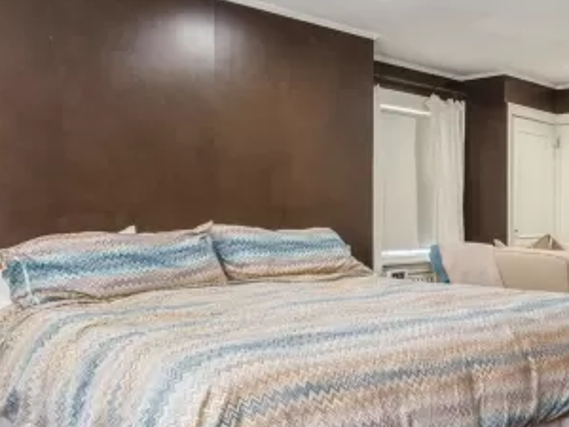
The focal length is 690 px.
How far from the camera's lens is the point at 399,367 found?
1.94 m

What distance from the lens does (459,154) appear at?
19.0 feet

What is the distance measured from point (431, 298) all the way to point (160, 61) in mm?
2017

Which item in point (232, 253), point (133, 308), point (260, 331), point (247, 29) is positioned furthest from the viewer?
point (247, 29)

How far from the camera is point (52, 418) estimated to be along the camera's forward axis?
225 centimetres

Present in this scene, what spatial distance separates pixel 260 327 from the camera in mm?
2186

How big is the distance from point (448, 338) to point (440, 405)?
23 cm

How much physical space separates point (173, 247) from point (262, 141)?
122 cm

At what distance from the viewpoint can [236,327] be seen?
219 centimetres

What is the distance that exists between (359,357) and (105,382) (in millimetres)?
719

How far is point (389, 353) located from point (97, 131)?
2.24 metres

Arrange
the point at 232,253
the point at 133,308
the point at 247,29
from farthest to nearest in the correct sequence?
1. the point at 247,29
2. the point at 232,253
3. the point at 133,308

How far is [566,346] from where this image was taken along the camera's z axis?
2.42 metres

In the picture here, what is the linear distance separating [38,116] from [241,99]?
1.17 metres

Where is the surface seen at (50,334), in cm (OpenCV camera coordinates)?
(-78, 42, 249)

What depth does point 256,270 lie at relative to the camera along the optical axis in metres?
3.51

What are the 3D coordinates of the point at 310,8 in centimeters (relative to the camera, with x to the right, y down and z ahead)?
(18, -126, 428)

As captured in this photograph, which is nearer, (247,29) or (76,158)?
(76,158)

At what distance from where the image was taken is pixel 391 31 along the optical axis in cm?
470

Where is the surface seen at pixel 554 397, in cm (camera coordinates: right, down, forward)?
(97, 66, 233)

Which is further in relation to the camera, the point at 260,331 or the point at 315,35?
the point at 315,35

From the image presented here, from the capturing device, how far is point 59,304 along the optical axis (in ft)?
9.23

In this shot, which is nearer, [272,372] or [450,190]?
[272,372]
